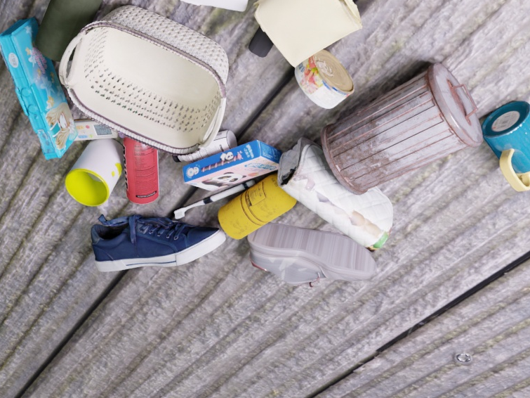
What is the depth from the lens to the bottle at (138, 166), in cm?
115.2
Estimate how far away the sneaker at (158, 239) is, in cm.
124.4
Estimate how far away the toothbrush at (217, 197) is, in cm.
120.0
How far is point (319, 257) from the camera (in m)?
1.138
